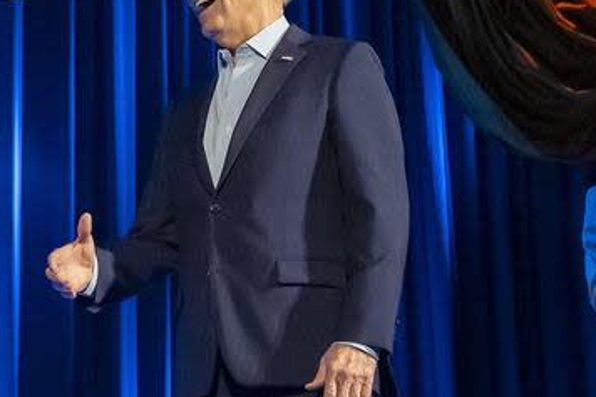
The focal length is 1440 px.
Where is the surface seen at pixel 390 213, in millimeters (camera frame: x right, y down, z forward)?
(149, 24, 2318)

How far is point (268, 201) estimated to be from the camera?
2.36m

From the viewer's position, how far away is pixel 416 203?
4.43m

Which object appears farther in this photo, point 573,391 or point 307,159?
point 573,391

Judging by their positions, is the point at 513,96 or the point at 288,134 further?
the point at 513,96

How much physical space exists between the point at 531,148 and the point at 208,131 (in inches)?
81.3

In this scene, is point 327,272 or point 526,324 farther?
point 526,324

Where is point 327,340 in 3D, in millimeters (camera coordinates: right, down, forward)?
(46, 225, 2290)

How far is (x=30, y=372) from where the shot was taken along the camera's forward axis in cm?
371

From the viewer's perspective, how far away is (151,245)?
2.61 metres

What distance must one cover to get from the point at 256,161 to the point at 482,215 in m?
2.22

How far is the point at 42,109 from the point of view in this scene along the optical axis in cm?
389

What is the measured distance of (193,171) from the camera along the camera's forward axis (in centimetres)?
251

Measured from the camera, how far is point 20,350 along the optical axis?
12.2ft

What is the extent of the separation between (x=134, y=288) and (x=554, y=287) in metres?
2.24

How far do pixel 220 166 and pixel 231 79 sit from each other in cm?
19

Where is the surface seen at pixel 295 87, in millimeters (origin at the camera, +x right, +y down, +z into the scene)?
(-4, -188, 2453)

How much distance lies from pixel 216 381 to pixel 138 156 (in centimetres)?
178

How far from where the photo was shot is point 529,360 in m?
4.49

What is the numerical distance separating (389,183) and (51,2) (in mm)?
1870

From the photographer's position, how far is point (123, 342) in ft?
12.6
